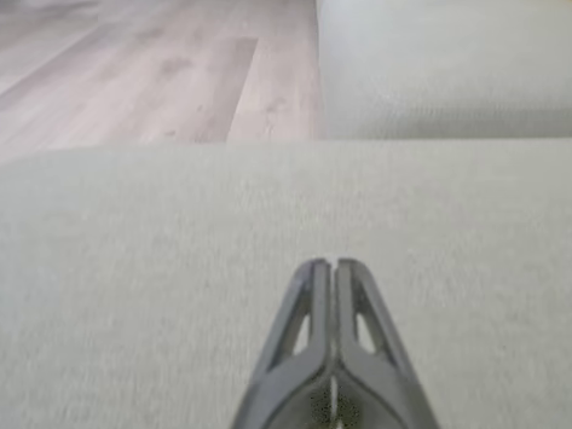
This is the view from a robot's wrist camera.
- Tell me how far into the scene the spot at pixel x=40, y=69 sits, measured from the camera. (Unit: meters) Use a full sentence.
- The spot at pixel x=40, y=69 is at a depth of 2.11 m.
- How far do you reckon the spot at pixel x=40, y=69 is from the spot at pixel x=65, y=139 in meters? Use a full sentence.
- The spot at pixel x=40, y=69 and the spot at pixel x=65, y=139 sit about 0.71 m from each other.
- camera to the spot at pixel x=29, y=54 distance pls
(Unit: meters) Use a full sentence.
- The estimated depth of the spot at pixel x=29, y=54 from the camera is 2.29 m.
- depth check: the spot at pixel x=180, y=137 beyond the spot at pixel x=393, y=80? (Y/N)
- Y
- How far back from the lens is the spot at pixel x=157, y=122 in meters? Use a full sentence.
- The spot at pixel x=157, y=122 is at a depth of 1.64 m.
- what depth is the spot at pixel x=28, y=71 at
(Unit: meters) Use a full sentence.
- The image puts the spot at pixel x=28, y=71 at a depth of 2.08 m.
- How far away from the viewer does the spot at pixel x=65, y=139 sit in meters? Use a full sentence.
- The camera sees the spot at pixel x=65, y=139 at a depth of 1.54 m.
